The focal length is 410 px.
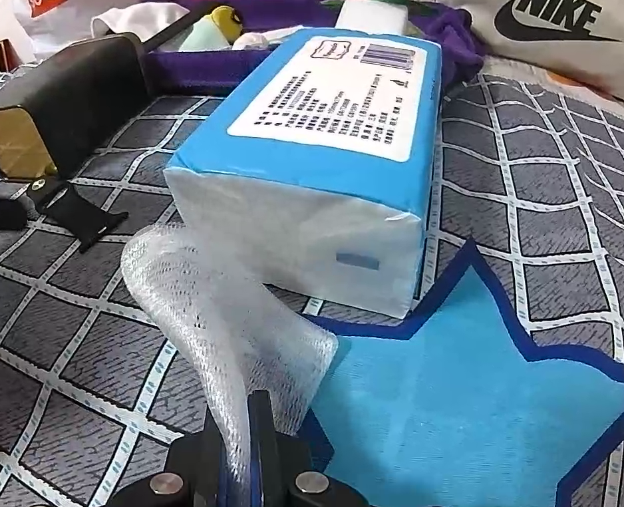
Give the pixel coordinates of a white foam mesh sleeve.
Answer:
(217, 311)

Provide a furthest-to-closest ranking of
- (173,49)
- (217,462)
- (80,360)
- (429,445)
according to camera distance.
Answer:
(173,49)
(80,360)
(429,445)
(217,462)

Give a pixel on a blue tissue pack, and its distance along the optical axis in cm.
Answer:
(315, 144), 13.2 cm

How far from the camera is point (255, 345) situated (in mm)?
120

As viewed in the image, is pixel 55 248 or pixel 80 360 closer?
pixel 80 360

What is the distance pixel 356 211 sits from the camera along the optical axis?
12.1cm

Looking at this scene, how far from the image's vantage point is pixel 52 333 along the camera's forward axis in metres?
0.146

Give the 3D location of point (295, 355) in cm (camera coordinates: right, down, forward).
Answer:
(-0.5, 3.3, 13.1)

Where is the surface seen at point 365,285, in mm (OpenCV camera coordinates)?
(19, 11, 144)

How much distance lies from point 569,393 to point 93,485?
0.168m

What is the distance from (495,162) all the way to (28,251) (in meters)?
0.268

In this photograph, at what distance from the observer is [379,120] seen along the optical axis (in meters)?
0.142

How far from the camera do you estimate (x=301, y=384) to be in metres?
0.128

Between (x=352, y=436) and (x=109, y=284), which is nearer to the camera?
(x=352, y=436)

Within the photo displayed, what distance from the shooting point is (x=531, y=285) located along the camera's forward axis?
0.160m

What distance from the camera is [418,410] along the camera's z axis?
124mm

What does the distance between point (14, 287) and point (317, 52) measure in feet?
0.635

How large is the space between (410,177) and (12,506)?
0.177 metres

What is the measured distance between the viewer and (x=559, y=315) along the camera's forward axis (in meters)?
0.144
